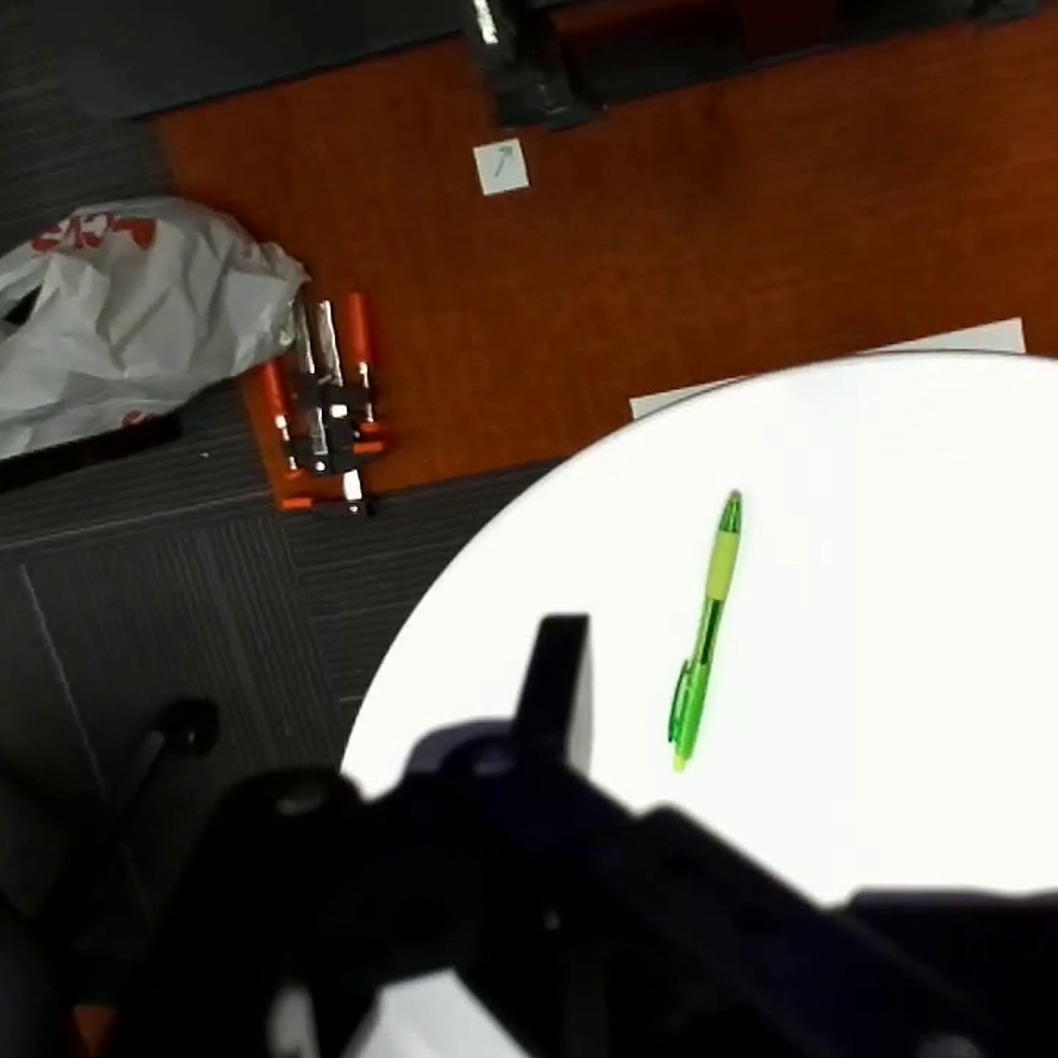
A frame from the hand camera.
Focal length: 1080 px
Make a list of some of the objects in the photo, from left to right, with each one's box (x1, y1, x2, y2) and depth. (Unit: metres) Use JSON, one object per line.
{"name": "white paper sheet", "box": [630, 317, 1027, 419], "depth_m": 1.187}
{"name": "green pen", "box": [669, 491, 742, 771], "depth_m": 0.508}

